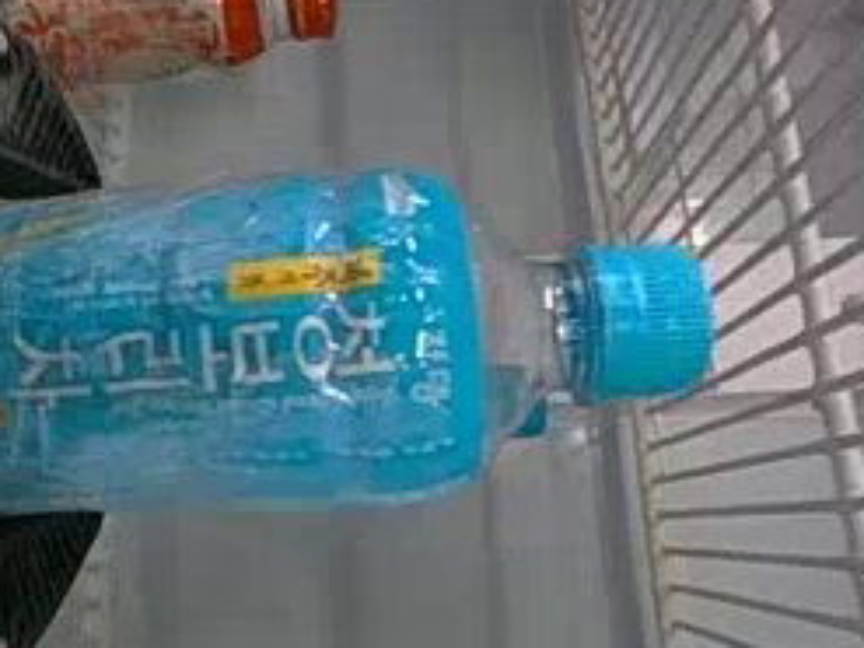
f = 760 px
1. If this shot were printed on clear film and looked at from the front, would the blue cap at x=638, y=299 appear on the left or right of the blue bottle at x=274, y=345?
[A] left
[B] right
B
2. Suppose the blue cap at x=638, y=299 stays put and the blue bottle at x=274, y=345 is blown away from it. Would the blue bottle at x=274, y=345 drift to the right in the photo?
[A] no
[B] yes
A
